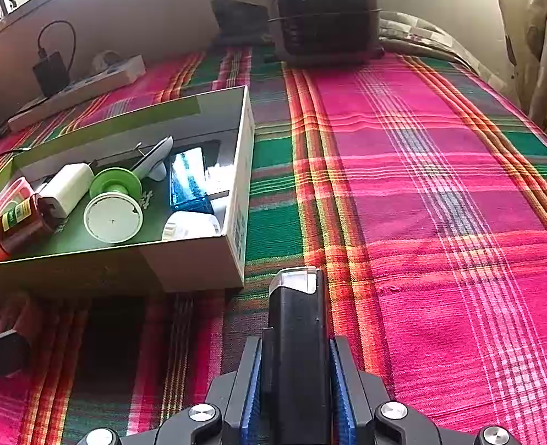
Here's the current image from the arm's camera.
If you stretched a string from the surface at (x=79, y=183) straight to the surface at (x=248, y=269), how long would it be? 15.5cm or so.
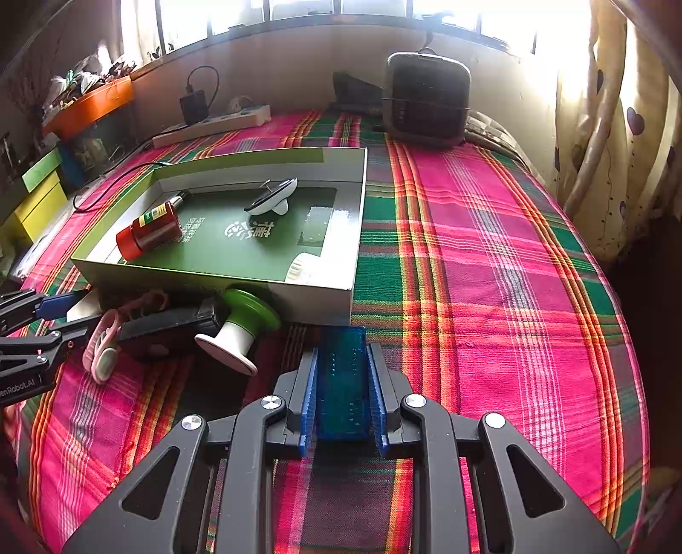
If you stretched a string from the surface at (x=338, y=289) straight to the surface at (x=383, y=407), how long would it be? 5.4cm or so.
